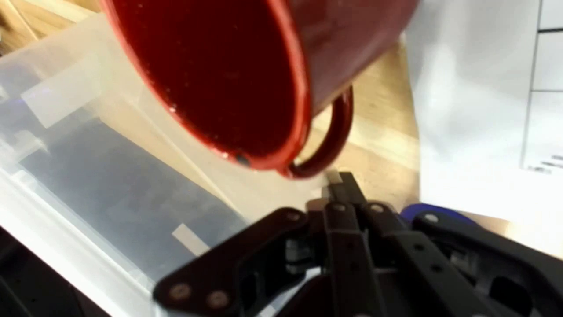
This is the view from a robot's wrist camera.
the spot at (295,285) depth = 120 millimetres
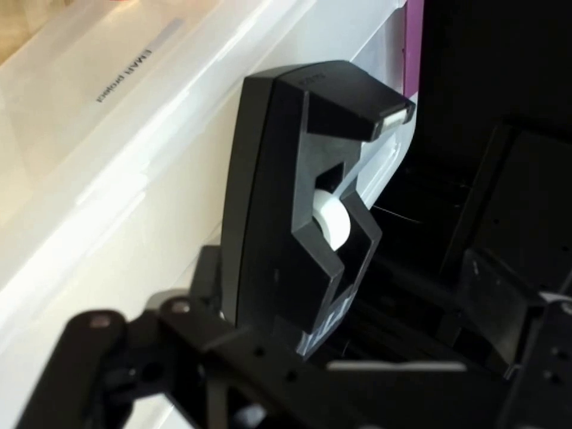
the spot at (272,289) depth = 232 millimetres
